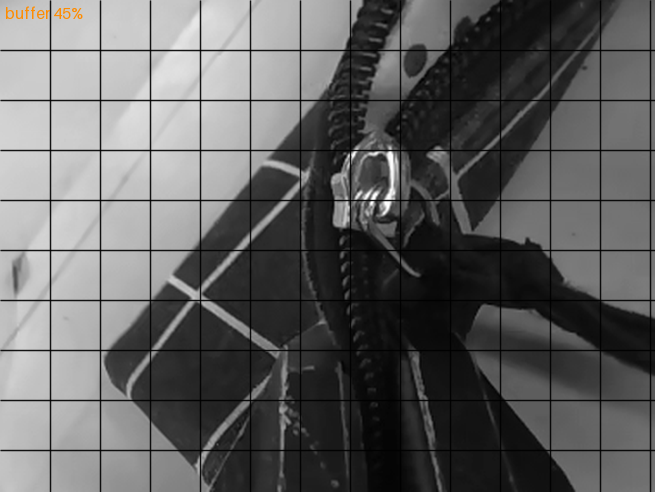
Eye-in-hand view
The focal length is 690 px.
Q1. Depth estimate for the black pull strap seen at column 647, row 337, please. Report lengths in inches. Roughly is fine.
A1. About 3 inches.

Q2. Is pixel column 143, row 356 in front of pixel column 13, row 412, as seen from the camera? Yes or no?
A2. Yes.

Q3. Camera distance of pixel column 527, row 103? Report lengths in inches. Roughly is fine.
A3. About 4 inches.

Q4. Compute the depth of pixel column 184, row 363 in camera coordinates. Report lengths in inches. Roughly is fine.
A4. About 5 inches.

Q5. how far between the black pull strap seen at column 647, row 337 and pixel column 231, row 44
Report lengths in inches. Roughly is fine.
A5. About 7 inches.

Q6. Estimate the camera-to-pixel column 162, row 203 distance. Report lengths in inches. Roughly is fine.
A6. About 8 inches.

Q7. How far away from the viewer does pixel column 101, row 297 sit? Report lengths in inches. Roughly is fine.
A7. About 7 inches.

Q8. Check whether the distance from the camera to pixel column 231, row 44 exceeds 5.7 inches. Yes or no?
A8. Yes.

